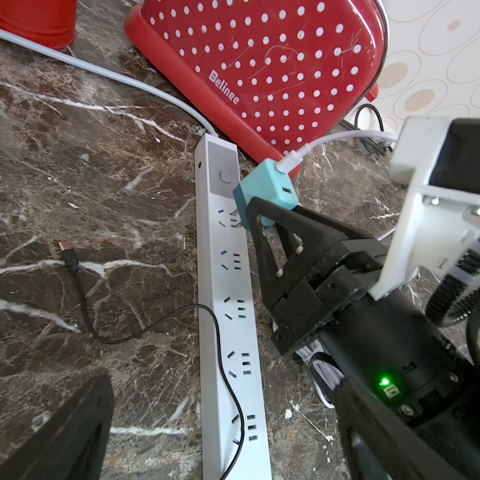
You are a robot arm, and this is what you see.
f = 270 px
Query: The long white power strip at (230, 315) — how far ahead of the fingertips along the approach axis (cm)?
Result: 11.6 cm
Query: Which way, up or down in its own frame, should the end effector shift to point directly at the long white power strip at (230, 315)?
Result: down
